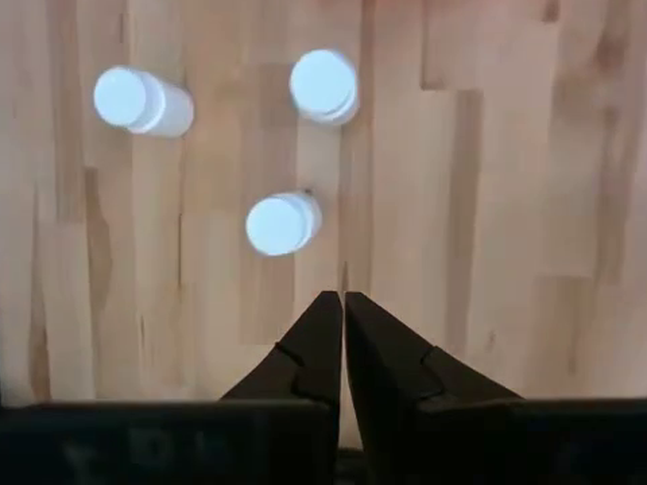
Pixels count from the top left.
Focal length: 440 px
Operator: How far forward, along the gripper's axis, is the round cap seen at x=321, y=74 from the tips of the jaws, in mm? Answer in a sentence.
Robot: Along the gripper's pointing direction, the round cap seen at x=321, y=74 lies ahead of the fingertips by 170 mm.
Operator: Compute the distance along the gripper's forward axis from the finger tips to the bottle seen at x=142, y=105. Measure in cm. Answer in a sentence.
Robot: The fingertips would draw level with the bottle seen at x=142, y=105 after a forward move of 18.4 cm.
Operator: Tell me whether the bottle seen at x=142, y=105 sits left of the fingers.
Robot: Yes.
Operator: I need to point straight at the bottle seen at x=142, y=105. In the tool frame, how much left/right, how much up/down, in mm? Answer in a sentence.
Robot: Move the gripper 112 mm to the left and 39 mm up.
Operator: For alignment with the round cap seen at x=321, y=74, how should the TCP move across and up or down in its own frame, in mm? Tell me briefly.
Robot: Go 3 mm to the left and 57 mm up.
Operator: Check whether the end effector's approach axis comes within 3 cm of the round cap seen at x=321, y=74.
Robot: No.
